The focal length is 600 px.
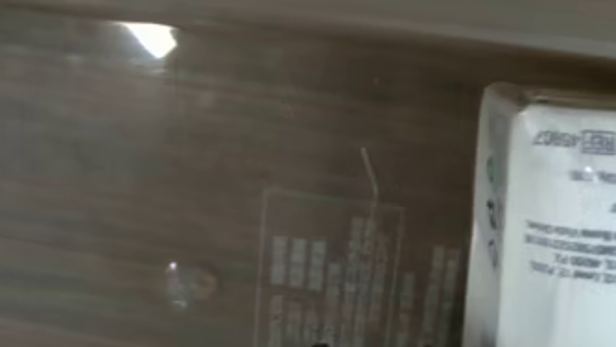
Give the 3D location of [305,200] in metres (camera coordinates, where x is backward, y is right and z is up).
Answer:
(-0.131, 0.000, -0.006)

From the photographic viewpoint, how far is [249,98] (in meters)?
0.129

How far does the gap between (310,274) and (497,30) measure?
66 millimetres

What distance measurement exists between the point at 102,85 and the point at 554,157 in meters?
0.099

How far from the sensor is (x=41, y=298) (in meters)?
0.153

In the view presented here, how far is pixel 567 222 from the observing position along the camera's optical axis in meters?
0.077

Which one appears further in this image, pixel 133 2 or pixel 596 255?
pixel 133 2

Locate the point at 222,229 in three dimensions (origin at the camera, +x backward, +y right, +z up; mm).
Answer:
(-138, -18, -12)

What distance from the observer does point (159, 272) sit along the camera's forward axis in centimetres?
14.4

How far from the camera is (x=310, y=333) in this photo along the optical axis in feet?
0.454

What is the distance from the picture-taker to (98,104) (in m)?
0.137

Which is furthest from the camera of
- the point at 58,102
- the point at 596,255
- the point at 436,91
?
the point at 58,102

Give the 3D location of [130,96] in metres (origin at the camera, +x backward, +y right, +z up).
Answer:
(-0.135, -0.038, 0.017)

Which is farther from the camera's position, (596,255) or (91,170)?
(91,170)

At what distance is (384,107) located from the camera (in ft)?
0.401

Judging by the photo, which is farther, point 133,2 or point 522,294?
point 133,2

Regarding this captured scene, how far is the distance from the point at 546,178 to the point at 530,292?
0.016m

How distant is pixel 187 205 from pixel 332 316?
0.041 m

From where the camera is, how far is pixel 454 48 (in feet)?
0.380

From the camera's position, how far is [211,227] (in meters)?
0.138

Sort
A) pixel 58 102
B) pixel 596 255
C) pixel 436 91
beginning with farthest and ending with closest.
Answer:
pixel 58 102
pixel 436 91
pixel 596 255

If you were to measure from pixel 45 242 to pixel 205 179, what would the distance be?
43mm

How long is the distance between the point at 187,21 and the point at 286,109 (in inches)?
1.09
